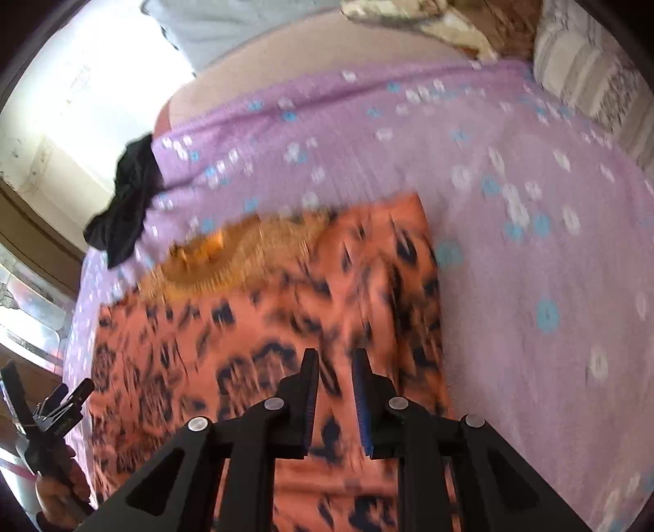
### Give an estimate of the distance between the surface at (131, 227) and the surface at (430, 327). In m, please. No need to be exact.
It comes to 0.57 metres.

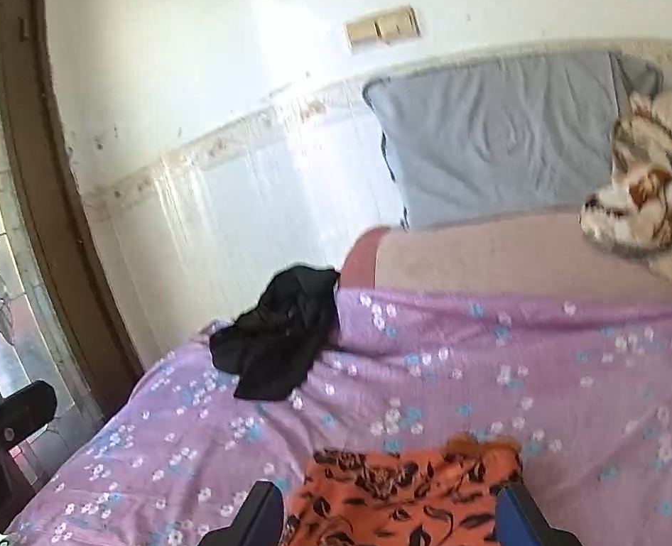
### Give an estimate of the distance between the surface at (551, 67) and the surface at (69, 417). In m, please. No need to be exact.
It comes to 1.52 metres.

